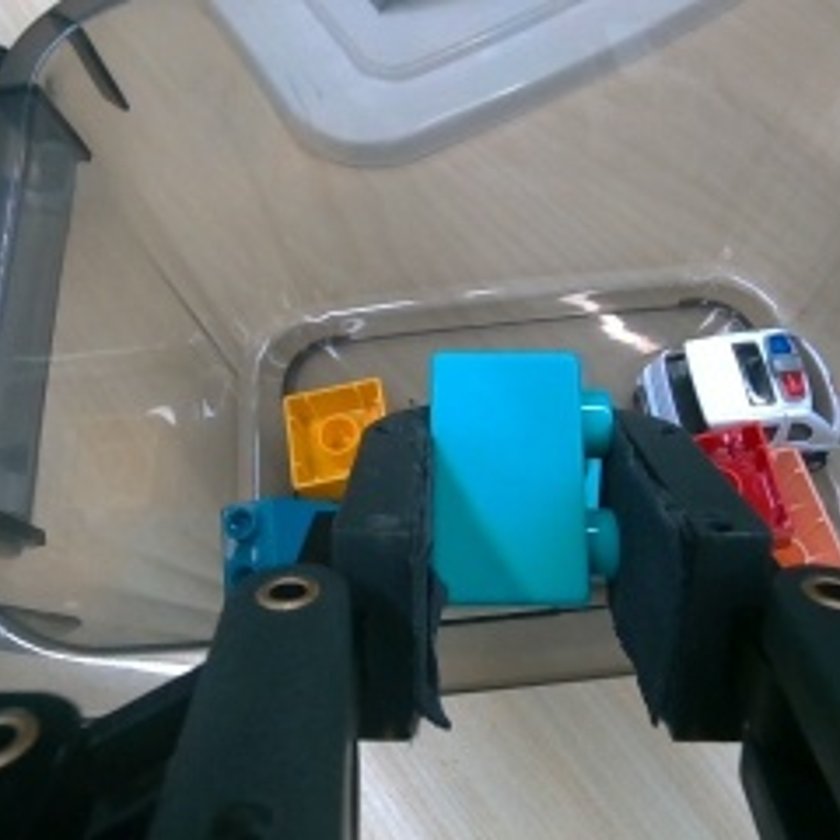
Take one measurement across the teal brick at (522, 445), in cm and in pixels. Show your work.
True size ~ 3.5 cm
Edge pixels: (521, 350), (526, 605)
Size in pixels = sqrt((526 - 521)**2 + (605 - 350)**2) = 255 px
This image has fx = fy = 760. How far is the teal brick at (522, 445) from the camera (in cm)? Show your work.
Depth = focal length * true size / size in pixels = 760 * 3.5 / 255 = 10.4 cm
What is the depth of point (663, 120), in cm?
24.7
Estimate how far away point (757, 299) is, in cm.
28.2
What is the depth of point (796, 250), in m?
0.26
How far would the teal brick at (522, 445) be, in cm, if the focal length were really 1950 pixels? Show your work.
Depth = focal length * true size / size in pixels = 1950 * 3.5 / 255 = 26.8 cm
